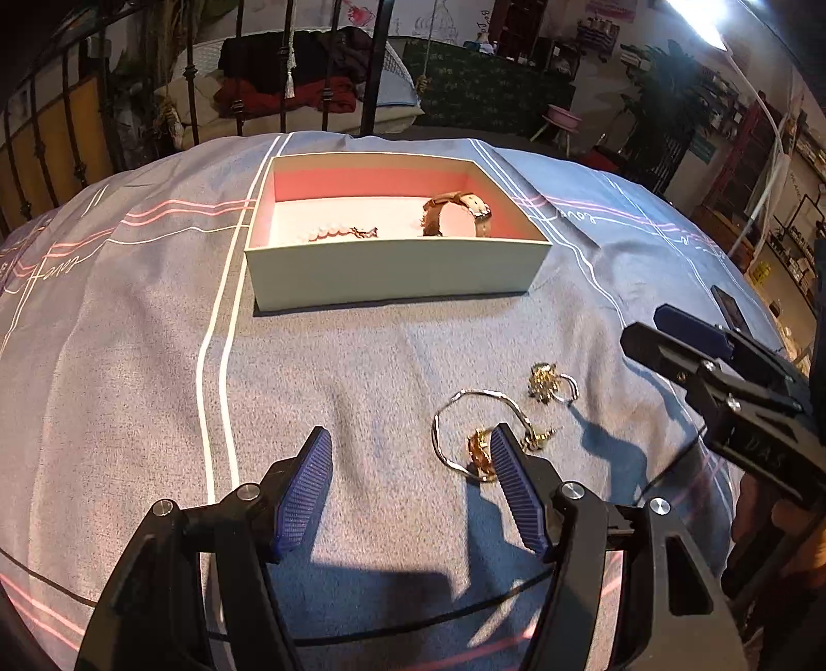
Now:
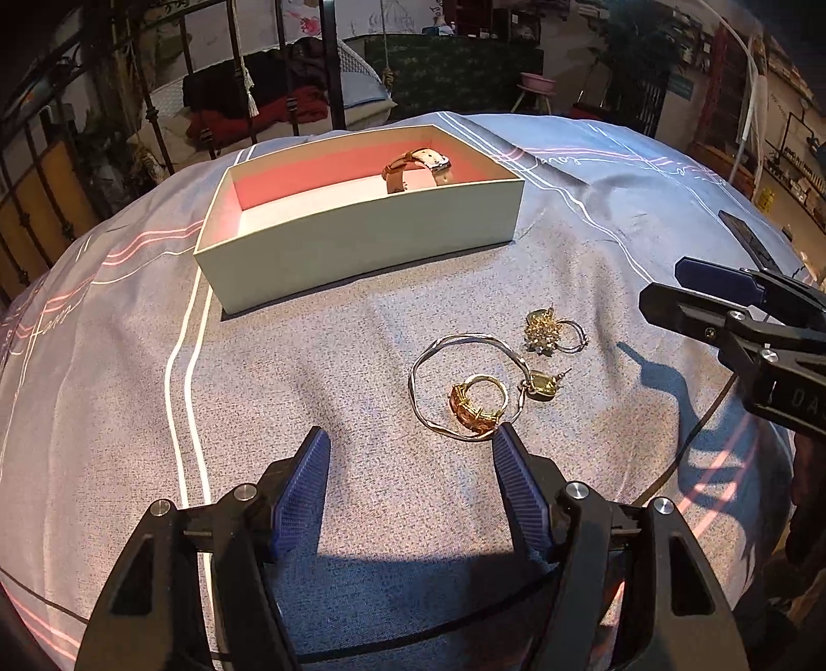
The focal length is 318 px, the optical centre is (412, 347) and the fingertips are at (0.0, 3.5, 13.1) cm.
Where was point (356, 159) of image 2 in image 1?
[394, 179]
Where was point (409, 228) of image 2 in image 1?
[443, 271]
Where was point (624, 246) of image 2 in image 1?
[621, 314]
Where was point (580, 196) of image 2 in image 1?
[591, 257]
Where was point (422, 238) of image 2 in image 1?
[452, 280]
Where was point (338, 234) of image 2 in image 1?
[384, 263]
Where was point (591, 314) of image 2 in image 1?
[584, 373]
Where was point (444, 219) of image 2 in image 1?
[475, 267]
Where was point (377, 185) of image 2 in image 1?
[408, 207]
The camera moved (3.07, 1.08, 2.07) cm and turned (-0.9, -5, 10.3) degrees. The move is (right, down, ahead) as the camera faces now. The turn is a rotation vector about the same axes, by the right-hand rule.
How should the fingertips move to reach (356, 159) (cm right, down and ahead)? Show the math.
In image 1: (394, 179)
Lens distortion: too large to triangulate
Depth ≈ 25.7 cm
Right of the camera ≈ -5.2 cm
Down from the camera ≈ -17.7 cm
From the fingertips = (right, down, depth) - fingertips = (-5.2, -17.7, 25.7) - (0.0, 3.5, 13.1) = (-5.2, -21.2, 12.6) cm
Between the fingers? no
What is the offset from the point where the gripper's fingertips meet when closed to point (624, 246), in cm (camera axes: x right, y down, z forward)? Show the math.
In image 1: (621, 314)
Lens distortion: too large to triangulate
Depth ≈ 20.4 cm
Right of the camera ≈ 17.1 cm
Down from the camera ≈ -8.1 cm
From the fingertips = (right, down, depth) - fingertips = (17.1, -8.1, 20.4) - (0.0, 3.5, 13.1) = (17.1, -11.6, 7.3) cm
Between the fingers? no
